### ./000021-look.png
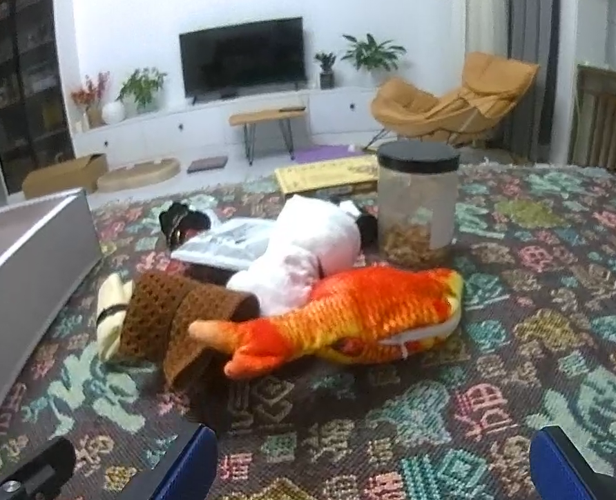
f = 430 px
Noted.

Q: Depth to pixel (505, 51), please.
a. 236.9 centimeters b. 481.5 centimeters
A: a
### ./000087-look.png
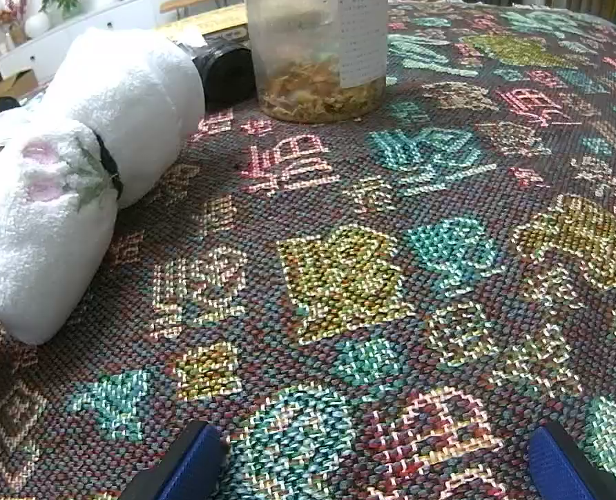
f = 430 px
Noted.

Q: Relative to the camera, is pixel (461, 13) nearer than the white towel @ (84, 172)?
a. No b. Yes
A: a
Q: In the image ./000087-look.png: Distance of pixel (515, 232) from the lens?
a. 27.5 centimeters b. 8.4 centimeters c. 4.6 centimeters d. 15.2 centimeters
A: d
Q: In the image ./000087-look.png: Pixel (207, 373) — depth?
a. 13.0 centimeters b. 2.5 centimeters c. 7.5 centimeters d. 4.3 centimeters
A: a
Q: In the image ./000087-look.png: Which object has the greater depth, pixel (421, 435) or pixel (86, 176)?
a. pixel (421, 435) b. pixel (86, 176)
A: b
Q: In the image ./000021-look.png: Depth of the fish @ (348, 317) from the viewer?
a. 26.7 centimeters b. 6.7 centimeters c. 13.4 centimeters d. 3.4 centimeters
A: a
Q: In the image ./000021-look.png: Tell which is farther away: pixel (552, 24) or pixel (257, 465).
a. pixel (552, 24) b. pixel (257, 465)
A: a
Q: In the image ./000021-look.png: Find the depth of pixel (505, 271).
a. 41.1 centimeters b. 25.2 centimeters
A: a
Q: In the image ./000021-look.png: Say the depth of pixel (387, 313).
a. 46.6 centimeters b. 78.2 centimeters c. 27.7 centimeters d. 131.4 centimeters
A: c
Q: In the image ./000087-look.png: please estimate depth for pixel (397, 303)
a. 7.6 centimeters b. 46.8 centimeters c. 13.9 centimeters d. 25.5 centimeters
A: c
